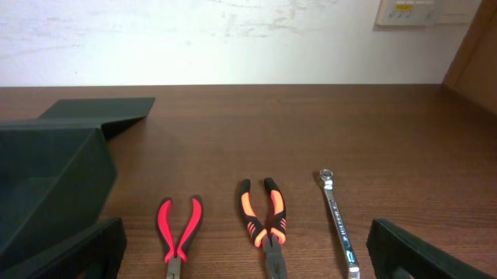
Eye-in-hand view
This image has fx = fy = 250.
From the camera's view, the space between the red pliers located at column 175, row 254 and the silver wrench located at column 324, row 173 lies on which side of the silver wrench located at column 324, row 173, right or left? Left.
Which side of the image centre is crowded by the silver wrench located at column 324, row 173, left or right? Right.
